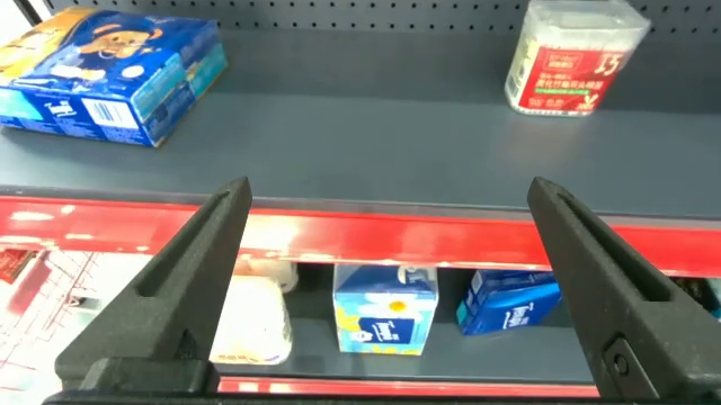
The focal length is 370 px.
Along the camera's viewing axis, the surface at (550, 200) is 4.5 inches out.
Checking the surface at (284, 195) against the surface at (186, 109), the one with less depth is the surface at (284, 195).
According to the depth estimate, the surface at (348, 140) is 13.0 inches from the camera.
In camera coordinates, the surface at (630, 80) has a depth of 16.3 inches.
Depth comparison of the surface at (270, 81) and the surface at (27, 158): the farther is the surface at (270, 81).
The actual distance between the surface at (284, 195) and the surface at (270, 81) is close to 6.6 inches.
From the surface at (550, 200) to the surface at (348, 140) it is 9.2 inches.
